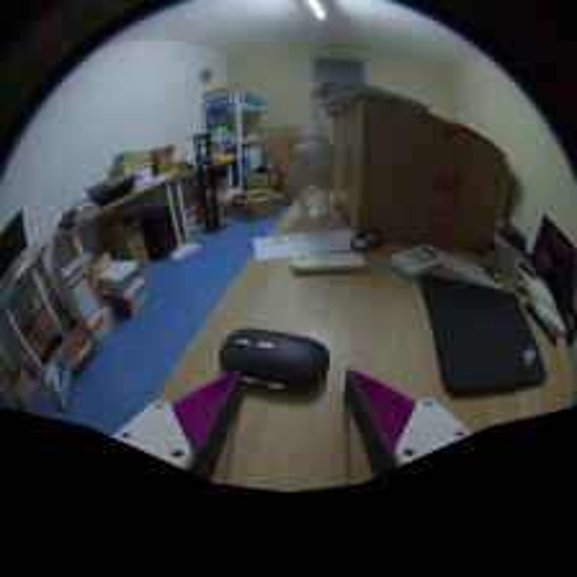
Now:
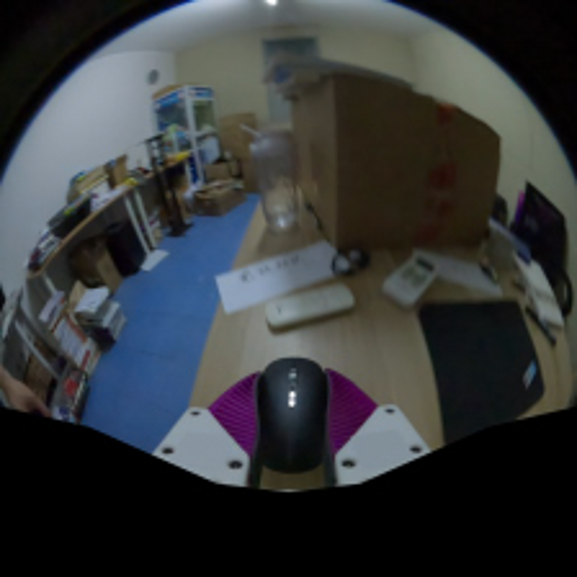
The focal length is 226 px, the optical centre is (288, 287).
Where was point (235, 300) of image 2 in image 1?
[267, 253]
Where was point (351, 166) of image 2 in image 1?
[373, 165]
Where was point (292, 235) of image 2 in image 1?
[321, 222]
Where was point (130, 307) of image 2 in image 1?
[153, 288]
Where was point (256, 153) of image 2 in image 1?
[300, 150]
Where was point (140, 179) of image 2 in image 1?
[184, 171]
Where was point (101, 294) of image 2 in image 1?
[129, 267]
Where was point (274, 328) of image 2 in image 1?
[296, 271]
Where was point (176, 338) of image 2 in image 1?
[194, 322]
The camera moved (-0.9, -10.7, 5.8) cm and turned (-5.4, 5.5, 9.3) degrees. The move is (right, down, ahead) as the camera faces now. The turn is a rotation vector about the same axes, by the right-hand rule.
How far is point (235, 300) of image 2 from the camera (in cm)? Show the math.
In image 1: (267, 253)
Lens distortion: small
Corrected for the turn = (267, 253) rotated by (5.4, -5.5, -9.3) degrees = (237, 236)
Shift in y = 236 − 300 = -64 px
Pixels from centre = 236 − 287 = -51 px
Depth = (focal length × move down − pixels from centre × move ahead) / shift = (226 × (-10.7) − (-51) × 5.8) / (-64) = (-2418.2 − (-295.8)) / (-64) = -2122.4 / (-64) = 33.2 cm
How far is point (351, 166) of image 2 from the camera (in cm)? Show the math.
In image 1: (373, 165)
Lens distortion: too large to triangulate
Depth ≈ 29.0 cm
